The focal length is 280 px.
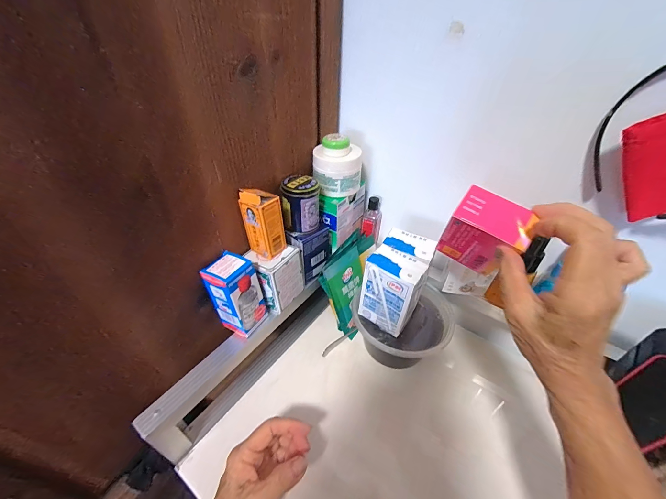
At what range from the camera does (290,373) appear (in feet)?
1.375

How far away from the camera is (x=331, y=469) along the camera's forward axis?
13.10 inches

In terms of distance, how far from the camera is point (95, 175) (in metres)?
0.192

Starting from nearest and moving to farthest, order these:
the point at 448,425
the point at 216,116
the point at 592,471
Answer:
the point at 592,471
the point at 216,116
the point at 448,425

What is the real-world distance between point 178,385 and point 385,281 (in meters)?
0.258

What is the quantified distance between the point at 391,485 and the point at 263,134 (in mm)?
430

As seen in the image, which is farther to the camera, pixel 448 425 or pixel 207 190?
pixel 448 425

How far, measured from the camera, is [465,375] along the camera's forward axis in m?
0.417

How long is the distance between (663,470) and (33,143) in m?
0.594

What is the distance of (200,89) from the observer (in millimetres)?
248

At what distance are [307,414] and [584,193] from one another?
1.371 feet

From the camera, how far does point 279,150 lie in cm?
35.3

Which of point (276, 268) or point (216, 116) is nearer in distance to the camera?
point (216, 116)

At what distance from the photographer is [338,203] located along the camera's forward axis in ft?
1.301

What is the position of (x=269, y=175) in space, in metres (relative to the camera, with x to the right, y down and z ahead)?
(-0.079, -0.093, 0.354)

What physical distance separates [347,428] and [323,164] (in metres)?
0.349

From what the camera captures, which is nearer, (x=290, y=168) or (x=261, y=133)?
(x=261, y=133)

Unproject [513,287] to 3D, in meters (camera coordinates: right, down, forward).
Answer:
(0.139, 0.030, 0.219)

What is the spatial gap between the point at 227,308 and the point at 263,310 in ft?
0.160

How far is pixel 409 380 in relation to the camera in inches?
16.43

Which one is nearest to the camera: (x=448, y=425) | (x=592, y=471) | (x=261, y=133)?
(x=592, y=471)

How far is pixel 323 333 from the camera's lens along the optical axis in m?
0.470

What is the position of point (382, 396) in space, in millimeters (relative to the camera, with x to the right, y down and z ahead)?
(70, 208, 402)
